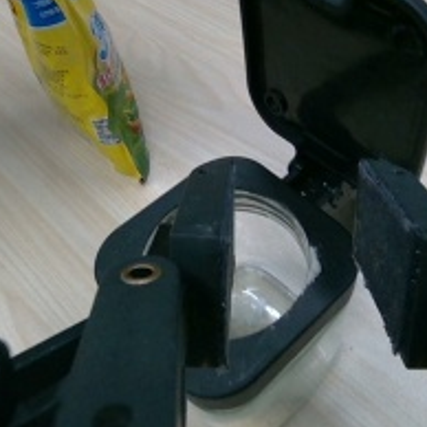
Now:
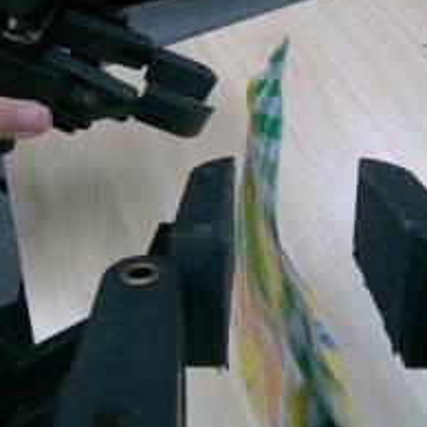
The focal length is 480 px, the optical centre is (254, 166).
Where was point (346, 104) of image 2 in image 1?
[127, 8]
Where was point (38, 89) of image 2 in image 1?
out of view
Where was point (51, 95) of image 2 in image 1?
out of view
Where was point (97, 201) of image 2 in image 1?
out of view
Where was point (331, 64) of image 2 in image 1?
out of view
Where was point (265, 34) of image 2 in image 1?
out of view
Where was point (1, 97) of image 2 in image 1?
out of view
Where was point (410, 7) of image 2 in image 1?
out of view
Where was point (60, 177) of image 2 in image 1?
out of view
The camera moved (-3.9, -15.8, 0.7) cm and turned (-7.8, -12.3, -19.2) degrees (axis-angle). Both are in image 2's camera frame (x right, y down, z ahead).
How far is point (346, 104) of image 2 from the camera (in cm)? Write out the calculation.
Same point in image 1: (127, 8)
Lens distortion: small
Corrected for the turn = (127, 8) rotated by (7.8, 12.3, 19.2) degrees = (299, -81)
Disparity in y = -81 − 104 = -185 px
Pixels from centre = -81 − 166 = -247 px
Depth = (focal length × move down − pixels from centre × move ahead) / disparity = (480 × (-15.8) − (-247) × 0.7) / (-185) = (-7584 − (-172.9)) / (-185) = -7411.1 / (-185) = 40.1 cm
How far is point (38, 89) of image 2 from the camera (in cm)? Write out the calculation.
Same point in image 1: out of view, so can't triangulate
Depth ≈ 22.8 cm
